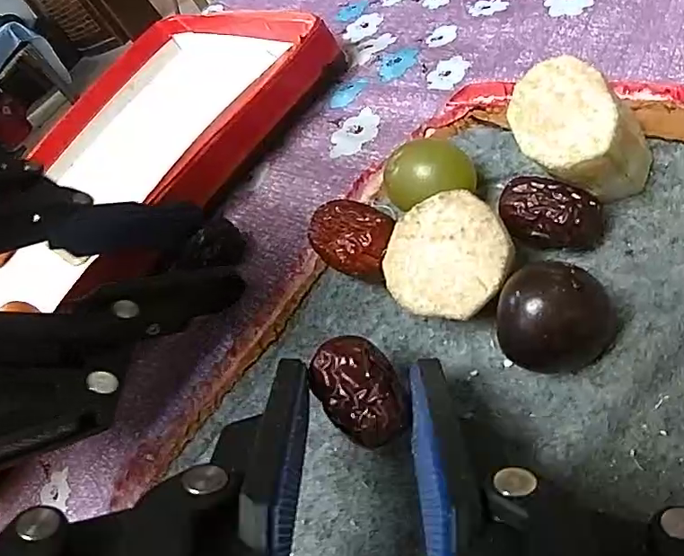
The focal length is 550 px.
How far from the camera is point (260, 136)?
22.5 centimetres

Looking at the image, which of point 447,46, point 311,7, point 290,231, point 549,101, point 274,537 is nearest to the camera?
point 274,537

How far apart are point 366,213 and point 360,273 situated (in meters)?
0.016

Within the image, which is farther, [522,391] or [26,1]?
[26,1]

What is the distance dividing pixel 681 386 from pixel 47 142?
1.258 feet

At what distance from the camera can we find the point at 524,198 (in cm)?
12.9

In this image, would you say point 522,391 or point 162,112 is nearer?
point 522,391

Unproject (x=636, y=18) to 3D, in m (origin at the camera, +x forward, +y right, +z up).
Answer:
(0.174, 0.114, 0.098)

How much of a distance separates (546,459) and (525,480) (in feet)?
0.106

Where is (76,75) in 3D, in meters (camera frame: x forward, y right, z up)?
(3.480, -1.934, 1.435)

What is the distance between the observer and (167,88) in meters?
0.341

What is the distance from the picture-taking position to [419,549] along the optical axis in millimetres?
109

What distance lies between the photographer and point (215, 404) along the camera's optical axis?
0.160 meters

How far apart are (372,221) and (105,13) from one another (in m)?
3.836

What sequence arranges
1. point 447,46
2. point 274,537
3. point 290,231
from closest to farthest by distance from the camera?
point 274,537 → point 290,231 → point 447,46

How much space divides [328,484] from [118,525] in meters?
0.065

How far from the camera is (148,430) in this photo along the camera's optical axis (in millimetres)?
174

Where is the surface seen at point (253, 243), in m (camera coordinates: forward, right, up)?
(0.206, -0.033, 0.013)

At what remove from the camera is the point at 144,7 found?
3263mm

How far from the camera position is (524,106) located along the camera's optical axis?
0.122 m

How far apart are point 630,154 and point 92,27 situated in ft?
13.550

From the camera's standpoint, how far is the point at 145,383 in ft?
0.618
